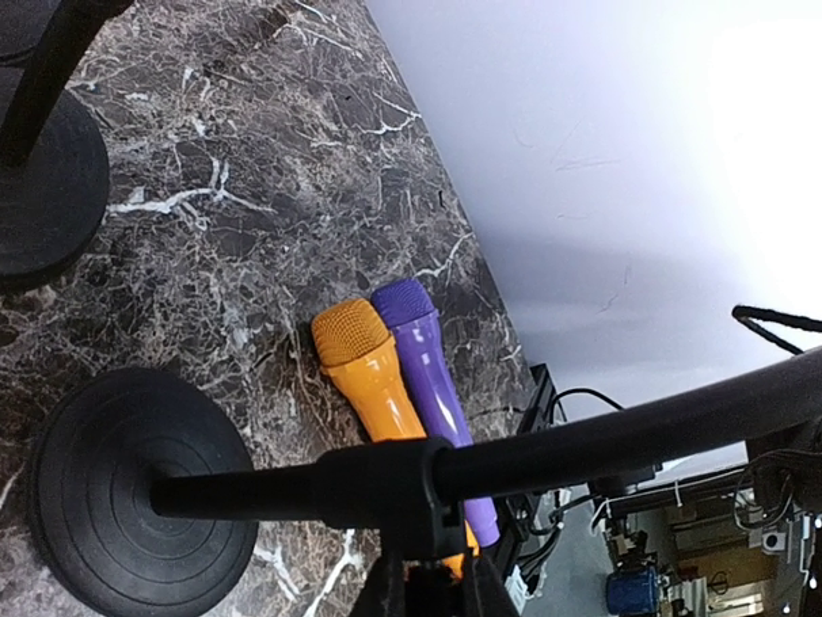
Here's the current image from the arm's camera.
Prompt: Taking x to grow rightward, would the offset dx = x_centre - x_object for the clip stand at pixel column 52, row 148 be negative or positive?
Response: positive

Prompt: To retreat from the clip stand at pixel column 52, row 148, should a gripper at the image's centre head left or right in the picture?
Response: right

